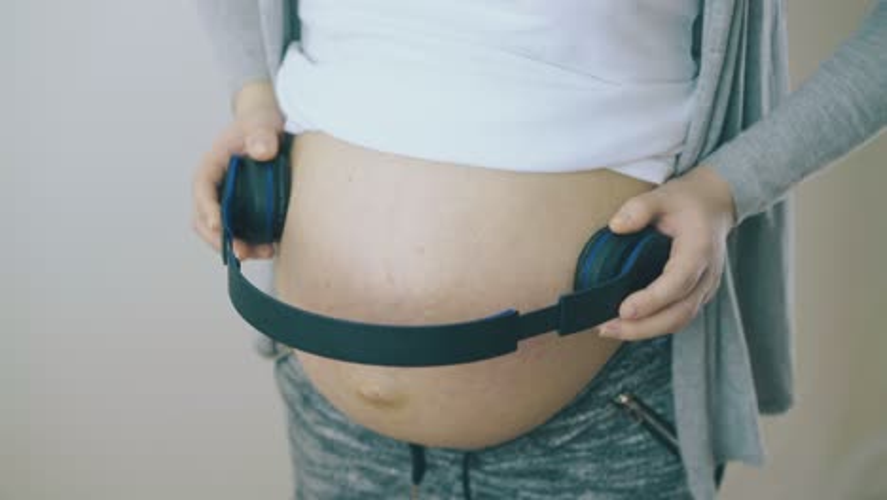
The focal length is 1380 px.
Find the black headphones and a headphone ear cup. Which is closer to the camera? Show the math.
Black headphones: at (417, 343), depth ~ 66.7 cm
Headphone ear cup: at (258, 196), depth ~ 76.8 cm
Compare the depths: 66.7 < 76.8
Closer to the camera: black headphones
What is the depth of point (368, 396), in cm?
75.9
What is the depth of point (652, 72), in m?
0.750
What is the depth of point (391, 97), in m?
0.741
